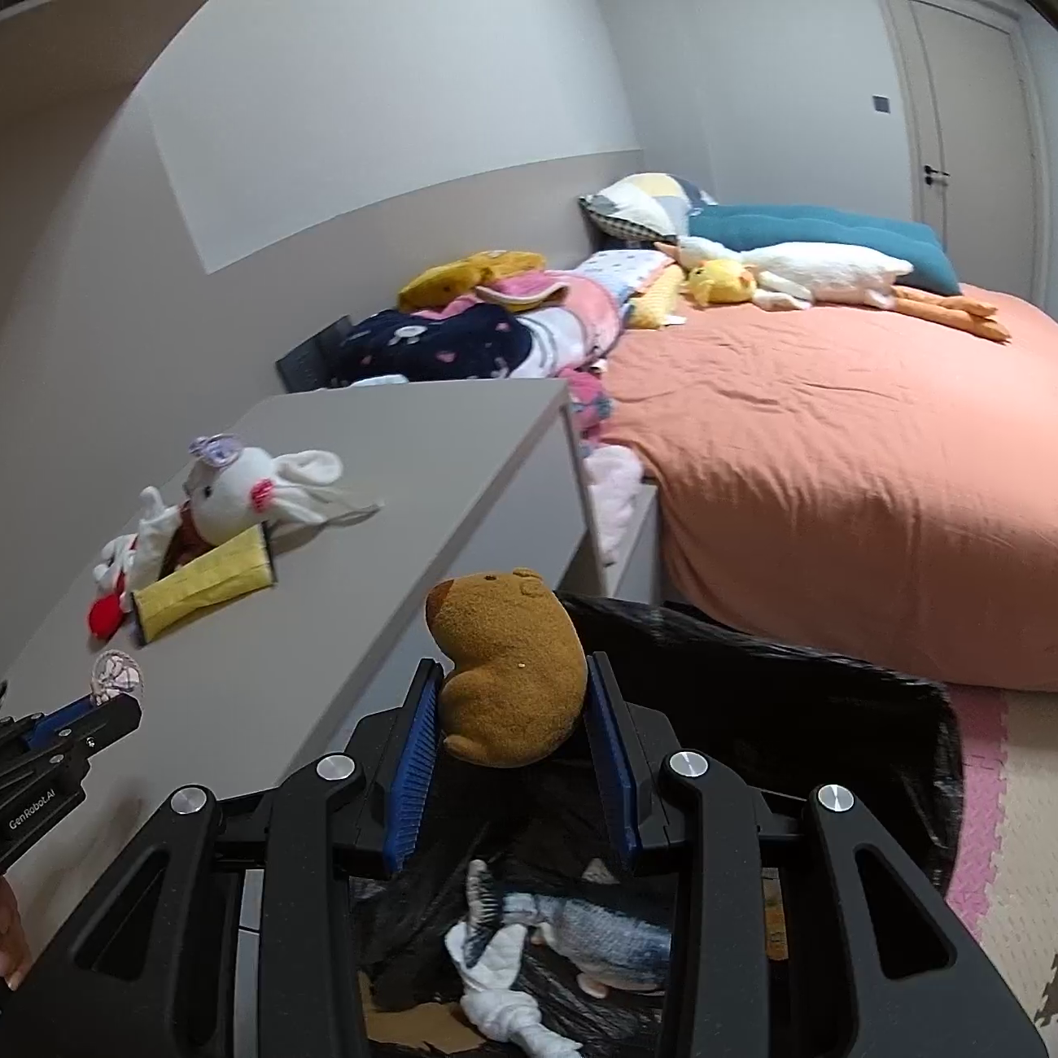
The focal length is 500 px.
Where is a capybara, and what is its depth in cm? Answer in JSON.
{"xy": [509, 676], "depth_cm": 10.2}
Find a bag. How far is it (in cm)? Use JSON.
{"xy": [798, 692], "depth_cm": 27.1}
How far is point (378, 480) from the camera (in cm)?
38.9
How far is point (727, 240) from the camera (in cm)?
135.5
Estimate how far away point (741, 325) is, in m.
1.080
